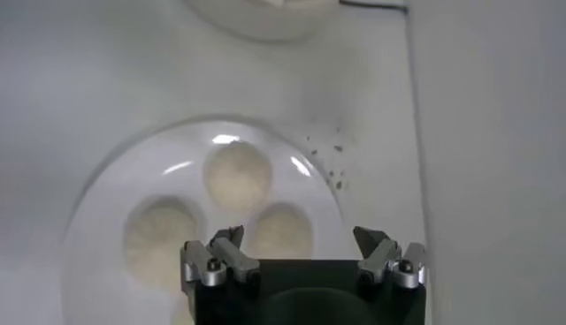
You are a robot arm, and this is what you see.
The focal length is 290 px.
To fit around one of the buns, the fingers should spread 3.4 inches.
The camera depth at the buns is 14.5 inches.
